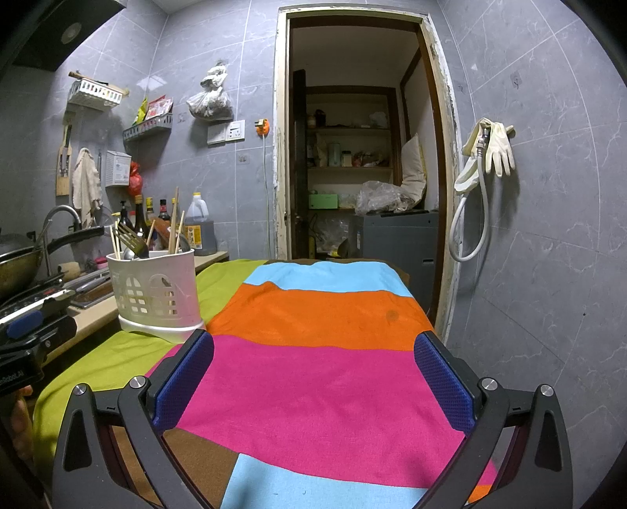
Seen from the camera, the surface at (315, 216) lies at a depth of 215.4 cm.
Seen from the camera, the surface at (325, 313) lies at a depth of 39.7 cm.
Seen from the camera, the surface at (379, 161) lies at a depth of 202.1 cm.
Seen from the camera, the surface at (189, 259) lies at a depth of 30.0 cm.
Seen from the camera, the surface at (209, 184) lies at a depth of 91.1 cm.
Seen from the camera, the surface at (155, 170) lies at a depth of 91.4 cm.
